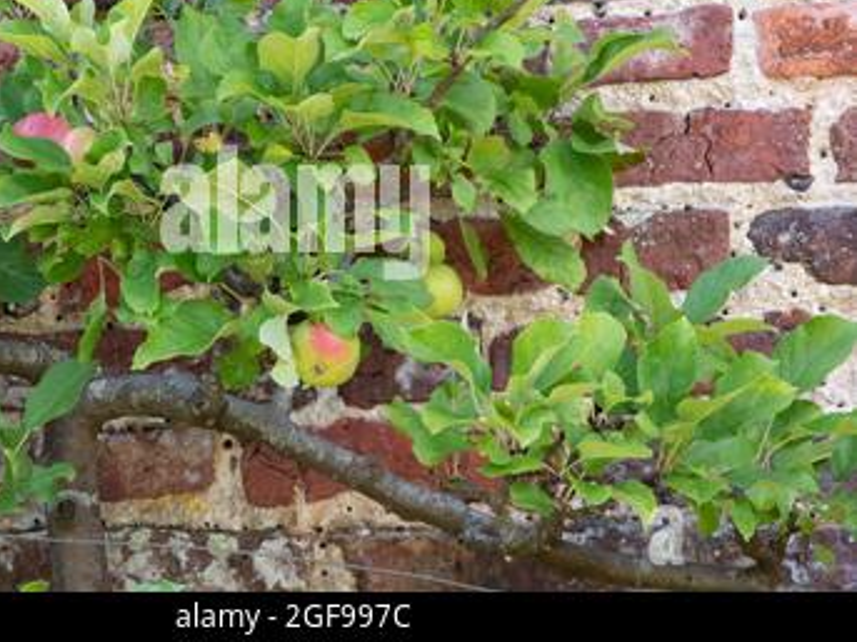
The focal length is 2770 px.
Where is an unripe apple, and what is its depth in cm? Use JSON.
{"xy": [326, 355], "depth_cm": 195.4}
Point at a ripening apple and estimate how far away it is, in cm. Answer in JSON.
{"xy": [56, 133], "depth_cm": 196.2}
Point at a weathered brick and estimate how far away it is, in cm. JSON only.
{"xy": [600, 256], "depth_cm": 217.0}
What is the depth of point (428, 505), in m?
2.052
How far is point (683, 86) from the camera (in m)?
2.160
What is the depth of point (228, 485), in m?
2.199
